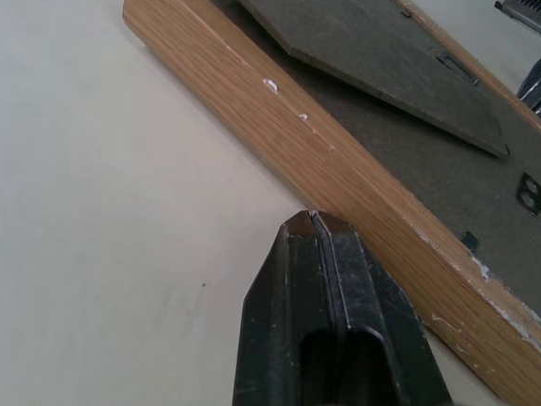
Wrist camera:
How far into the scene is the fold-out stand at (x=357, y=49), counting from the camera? approximately 11.1 cm
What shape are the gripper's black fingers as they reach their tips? Tapered, with blunt ends
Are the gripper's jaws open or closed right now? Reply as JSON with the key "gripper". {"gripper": "closed"}
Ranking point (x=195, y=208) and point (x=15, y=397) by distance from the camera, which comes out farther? point (x=195, y=208)
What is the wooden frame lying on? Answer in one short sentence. The wooden frame is lying on a white surface.
